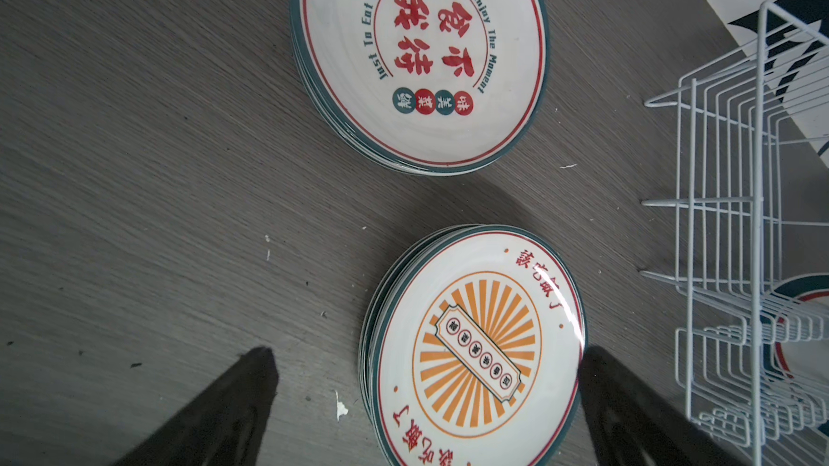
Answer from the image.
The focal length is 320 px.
Input: What's the z-distance of the top plate at (419,17) from the camera?
Output: roughly 23.6 cm
Input: How far must the end effector travel sideways and vertically to aim directly at the top plate at (419,17)?
Output: left by 0.1 cm, up by 8.8 cm
